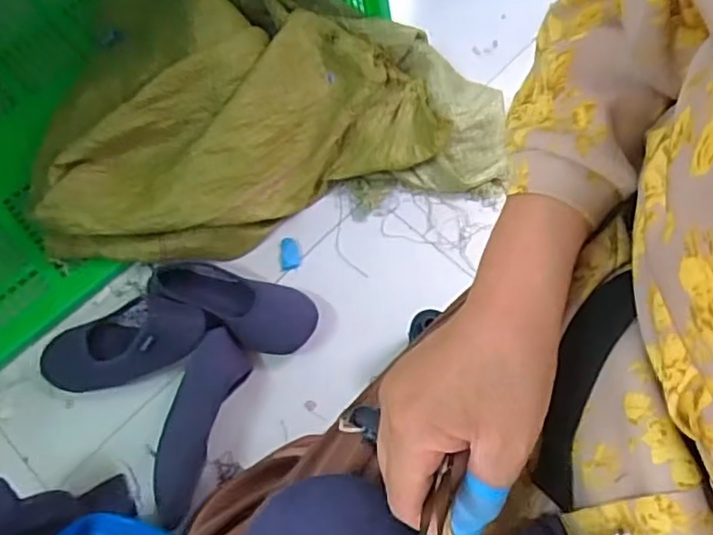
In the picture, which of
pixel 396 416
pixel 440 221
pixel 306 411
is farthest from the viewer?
pixel 440 221

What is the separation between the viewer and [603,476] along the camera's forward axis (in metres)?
0.292

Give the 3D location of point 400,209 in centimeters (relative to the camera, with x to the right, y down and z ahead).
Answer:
(7.3, -9.3, 97.5)

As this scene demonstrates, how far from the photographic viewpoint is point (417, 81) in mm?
998

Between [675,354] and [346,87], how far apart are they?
2.688 ft

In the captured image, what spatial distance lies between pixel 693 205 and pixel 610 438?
5.36 inches

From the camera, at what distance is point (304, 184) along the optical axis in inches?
38.57

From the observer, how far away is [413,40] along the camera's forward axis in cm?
101.2

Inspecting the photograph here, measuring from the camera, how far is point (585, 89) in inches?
11.86

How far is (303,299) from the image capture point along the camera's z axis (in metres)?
0.914

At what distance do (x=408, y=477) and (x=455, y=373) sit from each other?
0.171ft

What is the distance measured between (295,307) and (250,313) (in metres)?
0.062

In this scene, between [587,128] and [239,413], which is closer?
[587,128]

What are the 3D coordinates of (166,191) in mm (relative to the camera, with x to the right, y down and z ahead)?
(-264, -109, 911)

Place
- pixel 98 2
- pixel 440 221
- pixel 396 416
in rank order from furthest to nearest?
pixel 98 2
pixel 440 221
pixel 396 416

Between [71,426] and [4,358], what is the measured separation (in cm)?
15.6

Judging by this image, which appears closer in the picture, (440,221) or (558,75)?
(558,75)

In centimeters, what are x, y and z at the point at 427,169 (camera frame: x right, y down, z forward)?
(11.5, -15.5, 96.3)

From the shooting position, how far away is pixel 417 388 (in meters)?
0.280

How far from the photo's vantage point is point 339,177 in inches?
38.83

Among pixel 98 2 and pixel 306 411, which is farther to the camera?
pixel 98 2

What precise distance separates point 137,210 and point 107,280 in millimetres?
143

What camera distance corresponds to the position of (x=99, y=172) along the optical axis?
0.942m
